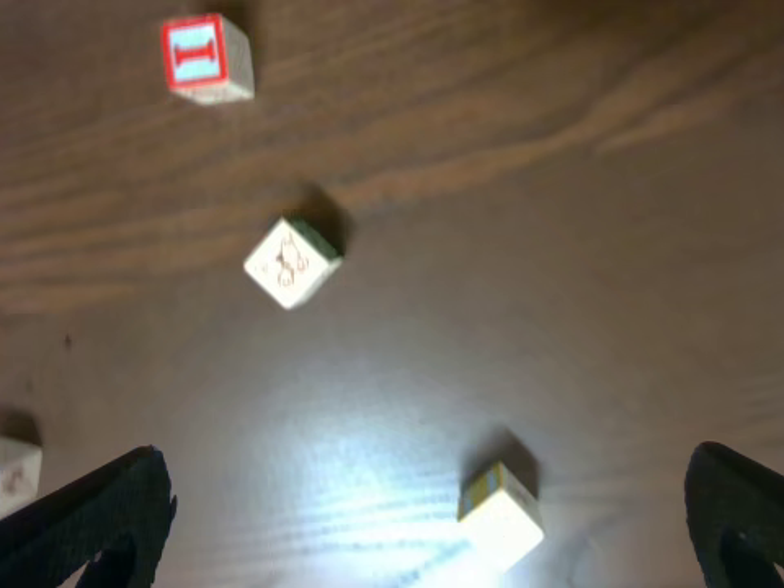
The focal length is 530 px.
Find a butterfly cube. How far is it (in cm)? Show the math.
Position in the image: (296, 260)
Endpoints: (264, 238), (319, 287)
Size in pixels = √((319 - 264)² + (287 - 238)²) = 74 px
True size ≈ 3.4 cm
Distance = focal length · true size / size in pixels = 530 · 3.4 / 74 = 24.4 cm
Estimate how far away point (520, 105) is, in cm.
25.4
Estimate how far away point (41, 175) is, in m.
0.284
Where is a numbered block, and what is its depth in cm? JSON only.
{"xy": [498, 515], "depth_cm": 24.9}
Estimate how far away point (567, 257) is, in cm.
26.1
